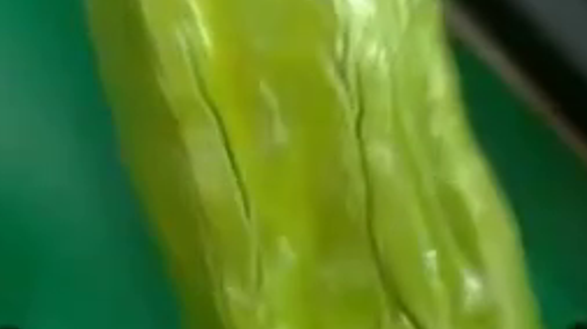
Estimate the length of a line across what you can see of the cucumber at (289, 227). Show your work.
Actual size ≈ 4.0 cm
Opposite edges: (167, 261), (490, 173)
Size in the image = √((490 − 167)² + (261 − 173)²) = 335 px
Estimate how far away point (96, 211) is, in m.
0.122
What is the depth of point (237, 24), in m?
0.079
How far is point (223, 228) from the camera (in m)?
0.083
